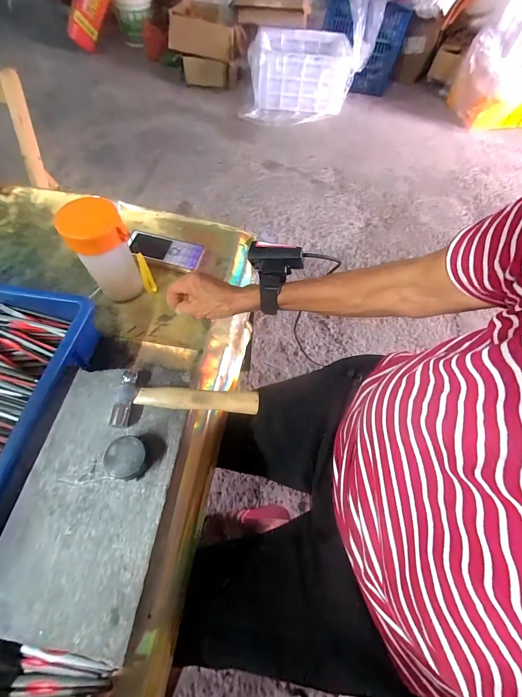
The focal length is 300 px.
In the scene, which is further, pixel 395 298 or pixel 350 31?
pixel 350 31

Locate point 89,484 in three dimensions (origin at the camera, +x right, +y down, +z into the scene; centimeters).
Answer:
(-16.4, 13.0, 28.7)

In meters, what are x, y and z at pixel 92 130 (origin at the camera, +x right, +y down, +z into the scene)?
(-0.923, -1.191, 1.642)

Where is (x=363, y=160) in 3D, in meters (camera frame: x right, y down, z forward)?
(0.559, -1.023, 1.639)

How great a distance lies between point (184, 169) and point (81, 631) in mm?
1773

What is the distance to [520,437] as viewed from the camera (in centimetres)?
16.8

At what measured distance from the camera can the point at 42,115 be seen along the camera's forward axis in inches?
61.88

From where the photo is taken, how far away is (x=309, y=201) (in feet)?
4.74

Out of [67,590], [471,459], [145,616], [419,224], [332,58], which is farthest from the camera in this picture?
[332,58]

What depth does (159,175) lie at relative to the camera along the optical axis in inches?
60.18

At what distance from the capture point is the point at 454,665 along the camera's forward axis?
19.0 cm

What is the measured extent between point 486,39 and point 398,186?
2.947ft

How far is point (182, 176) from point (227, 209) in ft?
1.26

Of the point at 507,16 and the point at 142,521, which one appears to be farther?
the point at 507,16

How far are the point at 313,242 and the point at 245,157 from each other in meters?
0.70

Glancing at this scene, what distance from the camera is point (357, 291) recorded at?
1.163 ft

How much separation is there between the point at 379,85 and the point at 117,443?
2628 millimetres

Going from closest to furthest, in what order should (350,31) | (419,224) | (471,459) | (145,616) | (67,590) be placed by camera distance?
1. (471,459)
2. (67,590)
3. (145,616)
4. (419,224)
5. (350,31)

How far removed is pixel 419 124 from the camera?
6.030 feet

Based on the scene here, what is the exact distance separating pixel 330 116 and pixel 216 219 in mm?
1157

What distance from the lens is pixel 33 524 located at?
272 millimetres

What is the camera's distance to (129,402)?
312 millimetres

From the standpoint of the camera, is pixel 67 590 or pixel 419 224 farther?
pixel 419 224
